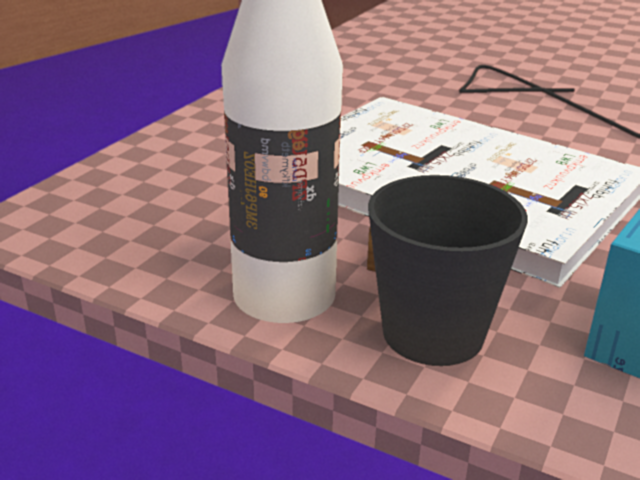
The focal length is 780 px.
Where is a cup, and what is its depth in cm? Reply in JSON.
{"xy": [438, 281], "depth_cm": 36.7}
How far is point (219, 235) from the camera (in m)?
0.52
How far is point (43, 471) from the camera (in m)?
1.52
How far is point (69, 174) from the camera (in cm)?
58.9
